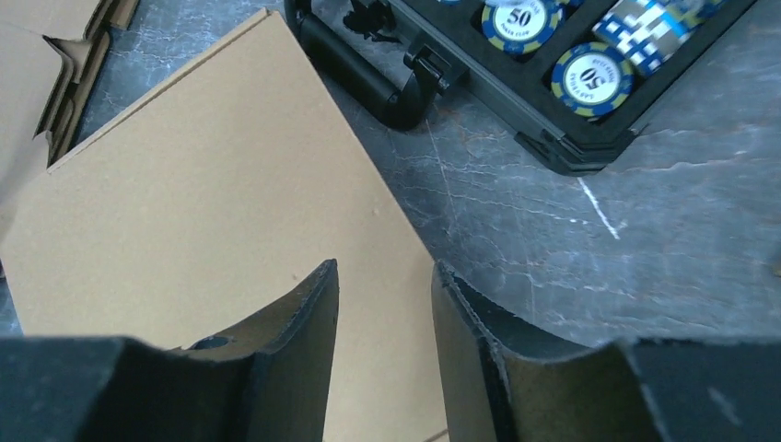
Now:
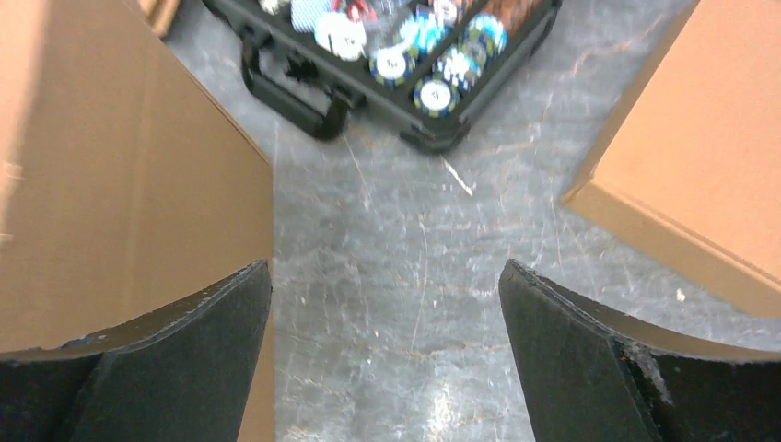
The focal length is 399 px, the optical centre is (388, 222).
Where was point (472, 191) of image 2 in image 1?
[617, 233]
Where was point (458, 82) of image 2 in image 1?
[638, 55]
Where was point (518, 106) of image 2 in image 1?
[725, 90]
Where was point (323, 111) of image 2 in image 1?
[399, 82]
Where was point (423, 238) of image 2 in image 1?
[530, 297]
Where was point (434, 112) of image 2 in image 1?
[585, 108]
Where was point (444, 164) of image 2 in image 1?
[578, 182]
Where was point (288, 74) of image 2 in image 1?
[350, 17]
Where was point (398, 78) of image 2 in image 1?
[529, 40]
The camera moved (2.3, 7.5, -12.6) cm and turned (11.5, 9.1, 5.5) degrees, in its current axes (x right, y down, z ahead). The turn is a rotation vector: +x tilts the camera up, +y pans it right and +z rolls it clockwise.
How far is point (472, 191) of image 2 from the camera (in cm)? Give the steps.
Same point in image 1: (617, 233)
Lens distortion: small
With the camera's turn undone = (617, 233) rotated by (-11.5, -9.1, -5.5) degrees = (546, 293)
Parallax in y = 293 - 191 = 102 px
Pixels from centre = 293 - 222 = 71 px
Depth = (focal length * move down - pixels from centre * move ahead) / parallax = (399 * 7.5 - 71 * (-12.6)) / 102 = (2992.5 - (-894.6)) / 102 = 3887.1 / 102 = 38.1 cm
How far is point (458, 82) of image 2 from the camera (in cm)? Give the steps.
Same point in image 1: (638, 55)
Lens distortion: small
With the camera's turn undone = (638, 55) rotated by (-11.5, -9.1, -5.5) degrees = (534, 135)
Parallax in x = 534 - 458 = 76 px
Pixels from centre = 534 - 388 = 146 px
Depth = (focal length * move right - pixels from centre * move ahead) / parallax = (399 * 2.3 - 146 * (-12.6)) / 76 = (917.7 - (-1839.6)) / 76 = 2757.3 / 76 = 36.3 cm
